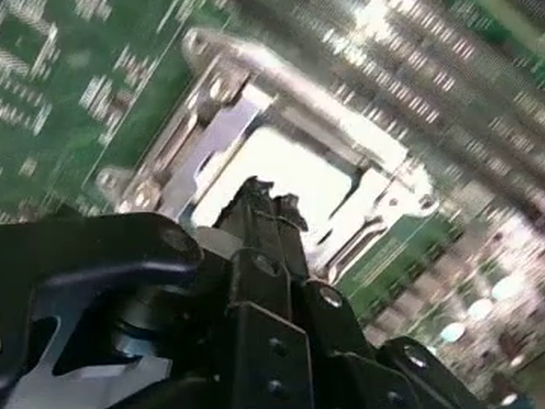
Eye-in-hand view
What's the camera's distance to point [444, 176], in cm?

20.9 cm

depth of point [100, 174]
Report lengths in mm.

201 mm

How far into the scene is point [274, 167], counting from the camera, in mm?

197 mm

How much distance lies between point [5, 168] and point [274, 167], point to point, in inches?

3.6 in

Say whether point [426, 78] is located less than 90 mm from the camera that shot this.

No

